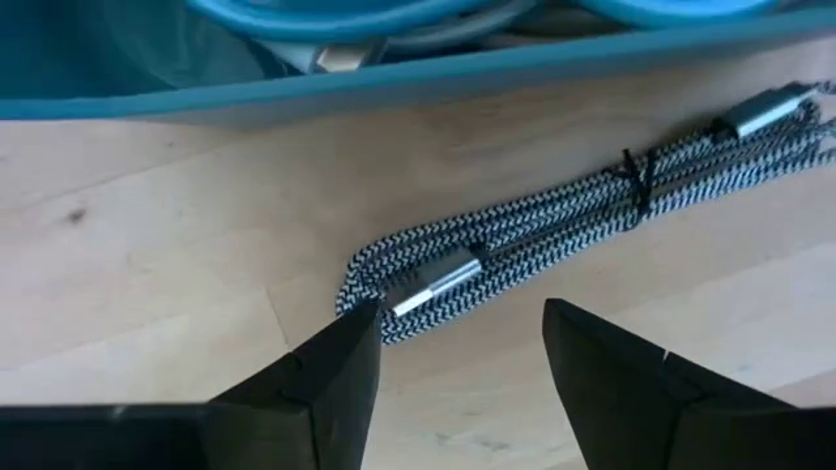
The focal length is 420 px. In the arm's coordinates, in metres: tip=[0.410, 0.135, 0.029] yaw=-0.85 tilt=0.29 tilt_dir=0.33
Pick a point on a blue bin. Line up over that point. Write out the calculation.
Blue bin: at (192, 76)
Where the gripper would land: (448, 298)
Gap right in the picture ≈ -0.077 m
Gap up in the picture ≈ 0.067 m
Picture right, in the arm's axes = (cos(yaw), sin(yaw)) = (cos(-0.85), sin(-0.85)) = (0.660, -0.751)
Picture up, in the arm's axes = (-sin(yaw), cos(yaw)) = (0.751, 0.660)
Move = gap right × picture right + gap up × picture up = -0.077 × (0.660, -0.751) + 0.067 × (0.751, 0.660) = (-0.001, 0.102) m
New position = tip + move = (0.410, 0.135) + (-0.001, 0.102) = (0.409, 0.237) m
Length of the move = √((-0.001)² + 0.102²) = 0.102 m
Lined up before moving (within 0.02 m)? 0.102 ≥ 0.02, so no
